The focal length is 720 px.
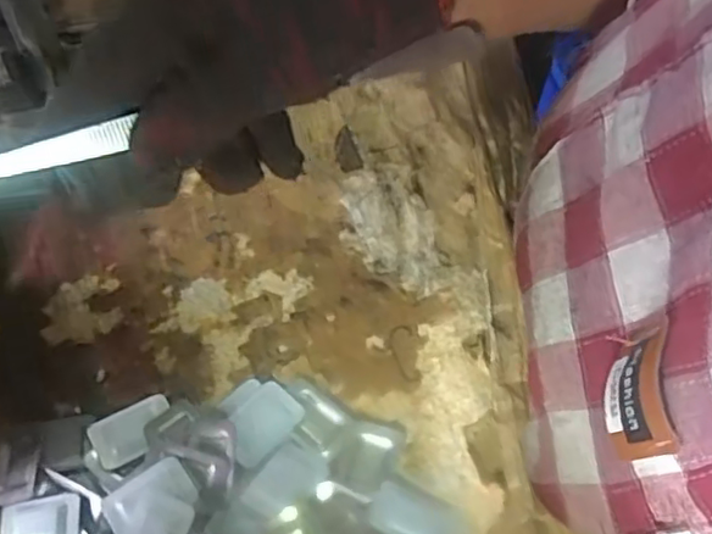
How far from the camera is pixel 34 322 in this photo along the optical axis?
0.371 meters

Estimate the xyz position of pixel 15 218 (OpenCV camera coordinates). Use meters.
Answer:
(-0.179, -0.025, 0.376)

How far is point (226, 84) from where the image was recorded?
0.939ft

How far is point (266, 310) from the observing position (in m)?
0.375

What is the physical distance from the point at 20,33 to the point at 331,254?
0.202 metres

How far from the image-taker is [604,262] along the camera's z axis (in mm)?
271

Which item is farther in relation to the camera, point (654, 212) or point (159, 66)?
point (159, 66)

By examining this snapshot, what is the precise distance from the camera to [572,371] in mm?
282

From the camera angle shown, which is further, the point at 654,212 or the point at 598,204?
the point at 598,204

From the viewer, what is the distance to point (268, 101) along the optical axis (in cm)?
29.1

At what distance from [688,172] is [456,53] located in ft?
0.422

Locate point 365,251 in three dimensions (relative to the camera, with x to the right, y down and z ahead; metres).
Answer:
(0.005, -0.008, 0.394)

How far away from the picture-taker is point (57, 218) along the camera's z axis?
382 mm

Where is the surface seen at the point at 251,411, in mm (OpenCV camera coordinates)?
(-50, 70, 341)

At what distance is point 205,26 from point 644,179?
0.556 feet

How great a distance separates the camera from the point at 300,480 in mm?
327

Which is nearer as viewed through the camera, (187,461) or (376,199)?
(187,461)

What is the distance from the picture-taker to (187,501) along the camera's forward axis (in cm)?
31.3

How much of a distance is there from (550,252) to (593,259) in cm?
2.7

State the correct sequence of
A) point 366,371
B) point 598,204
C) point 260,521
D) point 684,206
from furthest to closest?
point 366,371
point 260,521
point 598,204
point 684,206

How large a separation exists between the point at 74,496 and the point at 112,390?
0.056 m

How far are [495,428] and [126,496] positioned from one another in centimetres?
17.5

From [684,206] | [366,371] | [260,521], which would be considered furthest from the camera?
[366,371]
